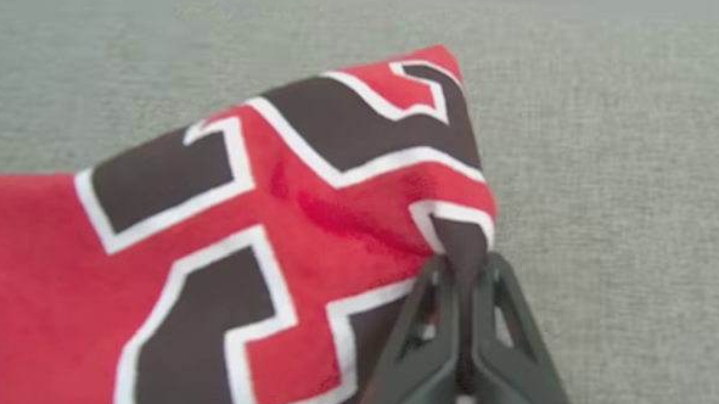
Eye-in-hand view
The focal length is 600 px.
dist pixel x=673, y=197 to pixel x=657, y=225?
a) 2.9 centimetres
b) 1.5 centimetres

b

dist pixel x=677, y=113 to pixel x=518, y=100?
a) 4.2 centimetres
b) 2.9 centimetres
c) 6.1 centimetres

c

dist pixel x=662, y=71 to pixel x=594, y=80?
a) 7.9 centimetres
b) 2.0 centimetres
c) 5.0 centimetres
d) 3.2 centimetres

d

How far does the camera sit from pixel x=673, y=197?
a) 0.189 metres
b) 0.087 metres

a

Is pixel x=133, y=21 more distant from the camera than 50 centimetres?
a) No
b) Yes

a

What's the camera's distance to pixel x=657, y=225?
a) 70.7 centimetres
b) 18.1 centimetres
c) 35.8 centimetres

b

